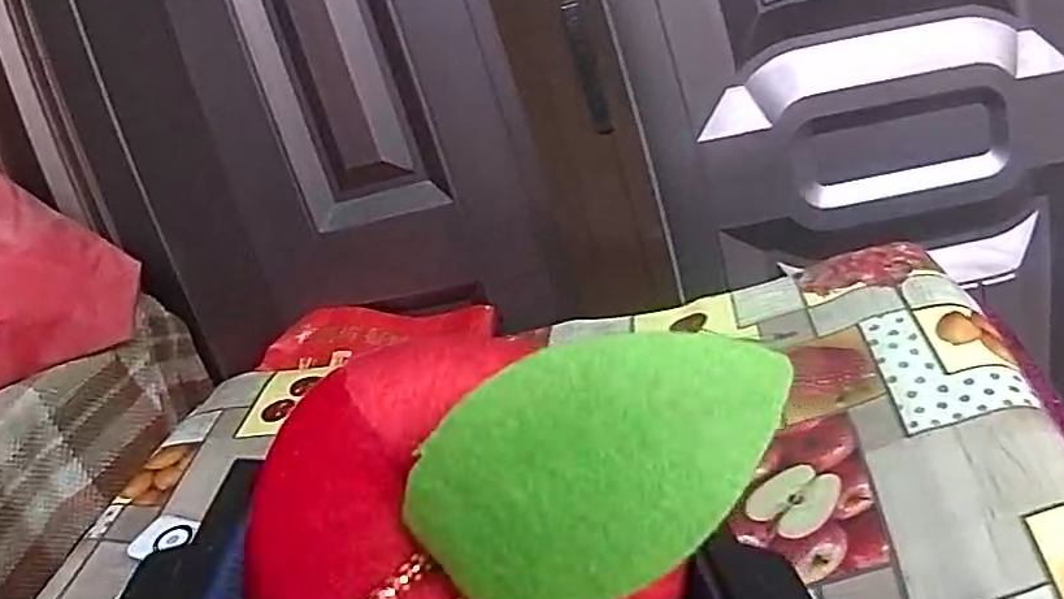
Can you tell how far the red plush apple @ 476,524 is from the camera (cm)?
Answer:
8.0 cm
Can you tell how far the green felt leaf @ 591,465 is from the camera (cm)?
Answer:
7.8 cm
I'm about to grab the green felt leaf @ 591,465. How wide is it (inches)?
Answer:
1.1 in
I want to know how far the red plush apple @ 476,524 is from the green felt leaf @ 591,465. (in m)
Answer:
0.013 m
